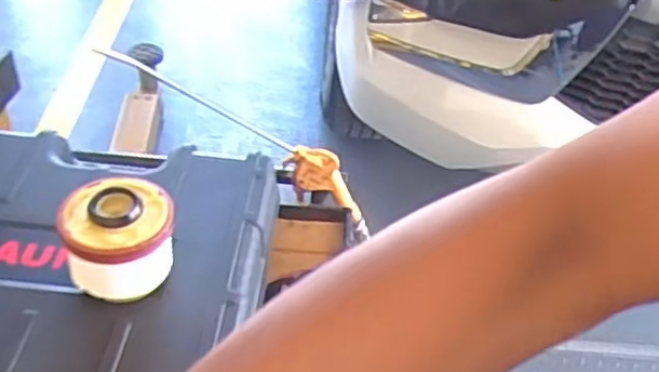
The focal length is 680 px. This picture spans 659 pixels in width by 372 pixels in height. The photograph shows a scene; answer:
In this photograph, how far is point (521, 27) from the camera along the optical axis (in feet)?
4.10

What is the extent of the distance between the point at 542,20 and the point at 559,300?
3.452 feet

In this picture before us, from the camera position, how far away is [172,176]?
62.1cm

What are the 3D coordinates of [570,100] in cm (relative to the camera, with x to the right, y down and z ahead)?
(48.1, -17.1, 135.6)

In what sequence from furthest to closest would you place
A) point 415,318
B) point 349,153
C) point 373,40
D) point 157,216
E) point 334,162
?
1. point 349,153
2. point 373,40
3. point 334,162
4. point 157,216
5. point 415,318

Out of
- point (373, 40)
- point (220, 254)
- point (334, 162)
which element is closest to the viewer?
point (220, 254)

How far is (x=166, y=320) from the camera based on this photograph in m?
0.52

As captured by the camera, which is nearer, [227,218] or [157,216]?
[157,216]

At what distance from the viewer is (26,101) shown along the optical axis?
234.2 centimetres

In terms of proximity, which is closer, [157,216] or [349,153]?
[157,216]

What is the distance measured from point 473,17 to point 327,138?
823mm

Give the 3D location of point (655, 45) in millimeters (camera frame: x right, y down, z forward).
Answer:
(601, -258, 1255)

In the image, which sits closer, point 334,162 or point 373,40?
point 334,162

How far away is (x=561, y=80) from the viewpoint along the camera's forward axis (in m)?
1.35

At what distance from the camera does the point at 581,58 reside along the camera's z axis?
4.507 feet

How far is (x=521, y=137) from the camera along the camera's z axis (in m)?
1.68

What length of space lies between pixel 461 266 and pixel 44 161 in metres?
0.49

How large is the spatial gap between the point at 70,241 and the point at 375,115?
1.06 meters

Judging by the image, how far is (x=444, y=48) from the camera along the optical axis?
1.37m

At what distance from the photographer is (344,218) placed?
2.486ft

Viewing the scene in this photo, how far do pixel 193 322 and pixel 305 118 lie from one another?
5.570 feet

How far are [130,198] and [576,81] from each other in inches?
41.72

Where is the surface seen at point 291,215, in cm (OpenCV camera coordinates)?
(-4.3, 3.3, 76.7)
